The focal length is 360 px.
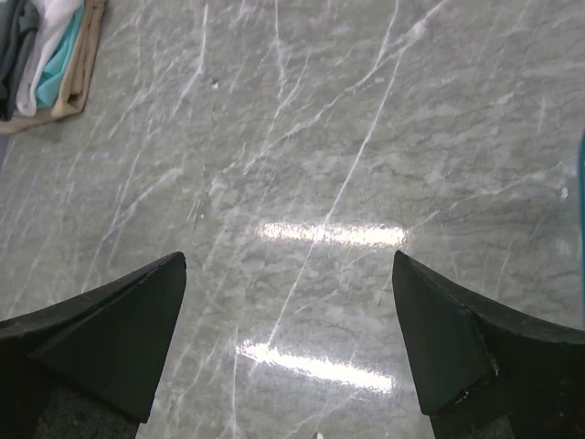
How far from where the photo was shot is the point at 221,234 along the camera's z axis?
380 mm

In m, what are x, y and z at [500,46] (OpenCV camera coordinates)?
(0.160, -0.137, 0.283)

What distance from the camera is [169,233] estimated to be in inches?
16.41

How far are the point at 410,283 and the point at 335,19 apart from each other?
328 mm

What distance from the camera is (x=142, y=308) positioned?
0.359ft

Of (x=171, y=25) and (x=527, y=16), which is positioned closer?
(x=527, y=16)

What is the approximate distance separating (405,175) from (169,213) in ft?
0.895

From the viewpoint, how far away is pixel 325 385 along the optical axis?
0.299 m

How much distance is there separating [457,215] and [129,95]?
1.523ft

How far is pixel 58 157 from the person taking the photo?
0.566 meters

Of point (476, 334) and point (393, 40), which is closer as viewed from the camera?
point (476, 334)

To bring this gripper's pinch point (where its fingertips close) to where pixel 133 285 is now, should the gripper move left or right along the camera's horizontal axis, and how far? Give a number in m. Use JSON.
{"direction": "left", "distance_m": 0.043}

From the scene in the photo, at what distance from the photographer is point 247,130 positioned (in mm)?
390

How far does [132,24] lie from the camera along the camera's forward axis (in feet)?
1.763

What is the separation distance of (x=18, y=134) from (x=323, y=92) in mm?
611

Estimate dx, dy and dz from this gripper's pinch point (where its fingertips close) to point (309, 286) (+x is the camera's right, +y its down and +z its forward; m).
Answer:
(0.014, 0.043, 0.173)

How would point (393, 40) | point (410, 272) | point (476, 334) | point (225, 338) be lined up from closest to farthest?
point (476, 334), point (410, 272), point (393, 40), point (225, 338)

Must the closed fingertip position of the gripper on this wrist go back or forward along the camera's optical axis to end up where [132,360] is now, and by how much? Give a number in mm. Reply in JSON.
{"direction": "back", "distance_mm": 46}

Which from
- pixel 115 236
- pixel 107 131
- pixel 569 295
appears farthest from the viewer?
pixel 107 131

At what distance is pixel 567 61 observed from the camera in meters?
0.260

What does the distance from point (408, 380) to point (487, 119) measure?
0.691 feet

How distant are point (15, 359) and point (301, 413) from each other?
11.23 inches

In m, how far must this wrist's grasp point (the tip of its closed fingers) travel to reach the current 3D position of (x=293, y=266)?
0.186

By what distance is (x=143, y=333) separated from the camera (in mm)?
110

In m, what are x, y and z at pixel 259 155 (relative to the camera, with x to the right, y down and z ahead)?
(-0.043, -0.066, 0.376)

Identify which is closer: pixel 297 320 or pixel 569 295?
pixel 569 295

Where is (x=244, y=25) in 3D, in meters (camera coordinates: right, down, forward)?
(-0.066, -0.229, 0.424)
